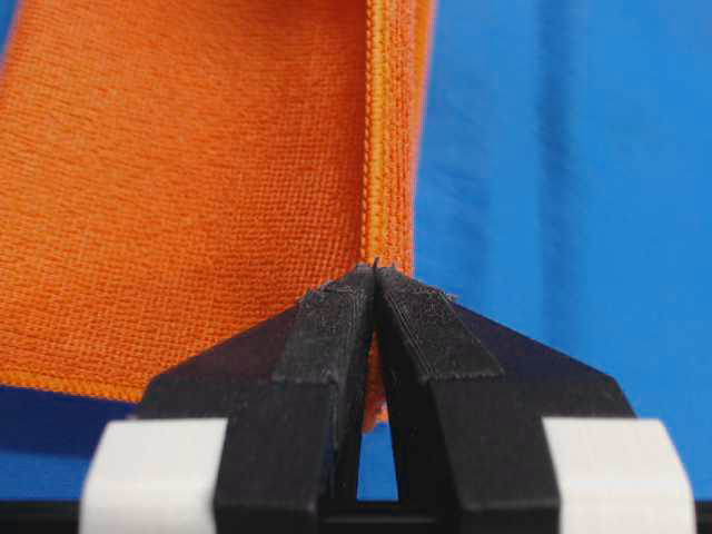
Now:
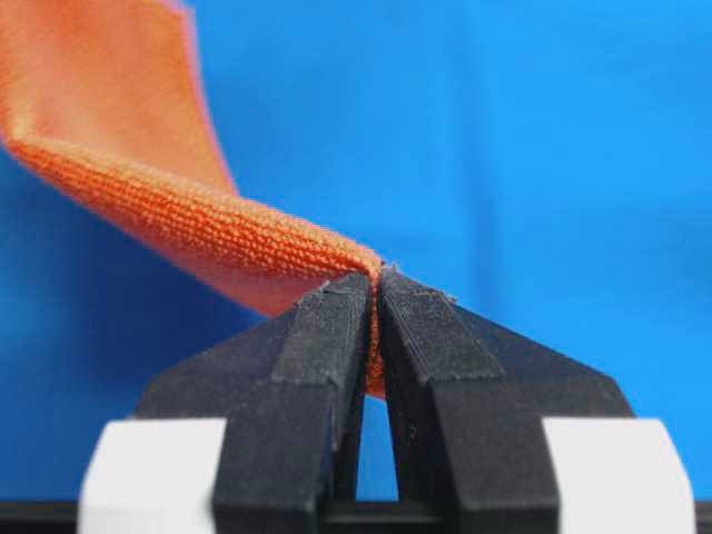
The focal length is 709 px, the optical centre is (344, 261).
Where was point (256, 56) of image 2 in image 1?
out of view
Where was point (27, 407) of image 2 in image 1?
out of view
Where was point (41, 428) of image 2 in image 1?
out of view
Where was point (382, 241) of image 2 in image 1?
out of view
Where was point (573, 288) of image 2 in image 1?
[651, 23]
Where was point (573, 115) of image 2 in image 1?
out of view
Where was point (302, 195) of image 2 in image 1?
out of view
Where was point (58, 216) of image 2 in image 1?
out of view
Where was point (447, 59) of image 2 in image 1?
out of view
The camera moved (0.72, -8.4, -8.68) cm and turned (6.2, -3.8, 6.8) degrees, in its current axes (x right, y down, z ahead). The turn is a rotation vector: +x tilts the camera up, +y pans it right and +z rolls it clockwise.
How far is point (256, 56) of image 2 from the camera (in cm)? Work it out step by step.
In image 1: out of view, so can't triangulate
Depth by eye ≈ 37.5 cm
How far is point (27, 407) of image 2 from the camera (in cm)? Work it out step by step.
In image 1: out of view, so can't triangulate
Depth by eye ≈ 32.0 cm
